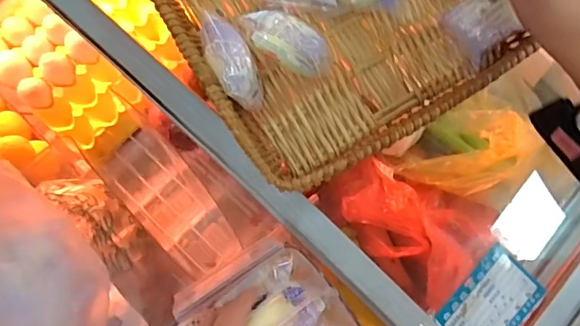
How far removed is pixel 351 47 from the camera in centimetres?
53.8

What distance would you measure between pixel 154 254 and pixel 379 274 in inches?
13.26

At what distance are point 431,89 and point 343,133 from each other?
0.347ft

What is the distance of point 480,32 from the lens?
503mm

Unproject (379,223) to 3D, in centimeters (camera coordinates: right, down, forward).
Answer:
(12.0, 8.0, 66.5)

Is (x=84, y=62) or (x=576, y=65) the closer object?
(x=576, y=65)

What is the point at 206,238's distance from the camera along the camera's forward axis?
77.0 centimetres

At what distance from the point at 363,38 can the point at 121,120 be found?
425 millimetres

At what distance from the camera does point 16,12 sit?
31.63 inches

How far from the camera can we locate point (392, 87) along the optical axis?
527 millimetres

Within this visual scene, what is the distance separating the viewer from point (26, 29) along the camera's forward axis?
0.800 meters

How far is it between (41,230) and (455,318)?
407mm

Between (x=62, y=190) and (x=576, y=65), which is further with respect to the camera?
(x=62, y=190)

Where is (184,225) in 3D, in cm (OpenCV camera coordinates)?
(-16.3, 9.6, 77.0)

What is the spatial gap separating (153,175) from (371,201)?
14.07 inches

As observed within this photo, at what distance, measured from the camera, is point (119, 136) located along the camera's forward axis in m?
0.782

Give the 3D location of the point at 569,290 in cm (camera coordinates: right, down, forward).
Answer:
(29.0, 13.2, 51.7)

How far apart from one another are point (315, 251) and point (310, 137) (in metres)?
0.115

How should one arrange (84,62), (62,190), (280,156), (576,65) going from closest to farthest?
(576,65) → (280,156) → (62,190) → (84,62)

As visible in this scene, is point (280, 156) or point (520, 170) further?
point (520, 170)

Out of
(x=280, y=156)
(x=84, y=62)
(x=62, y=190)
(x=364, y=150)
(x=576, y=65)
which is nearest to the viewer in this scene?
(x=576, y=65)

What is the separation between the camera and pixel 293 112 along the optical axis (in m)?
0.511

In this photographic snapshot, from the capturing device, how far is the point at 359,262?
502mm
